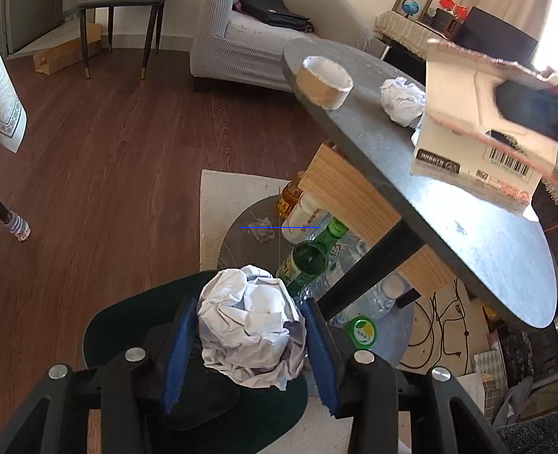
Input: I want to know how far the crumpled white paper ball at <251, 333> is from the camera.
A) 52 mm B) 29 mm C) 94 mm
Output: C
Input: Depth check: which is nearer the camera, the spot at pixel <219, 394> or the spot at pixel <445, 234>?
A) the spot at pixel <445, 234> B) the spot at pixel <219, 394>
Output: A
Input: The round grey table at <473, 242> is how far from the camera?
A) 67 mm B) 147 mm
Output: B
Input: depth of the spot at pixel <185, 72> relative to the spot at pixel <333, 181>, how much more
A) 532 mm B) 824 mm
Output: B
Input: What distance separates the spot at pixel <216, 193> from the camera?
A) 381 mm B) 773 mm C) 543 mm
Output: B
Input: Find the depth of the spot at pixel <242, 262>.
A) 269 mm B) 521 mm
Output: B
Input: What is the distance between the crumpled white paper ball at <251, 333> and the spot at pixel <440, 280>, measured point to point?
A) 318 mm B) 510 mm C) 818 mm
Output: A
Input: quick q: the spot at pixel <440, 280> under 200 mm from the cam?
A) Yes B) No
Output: B
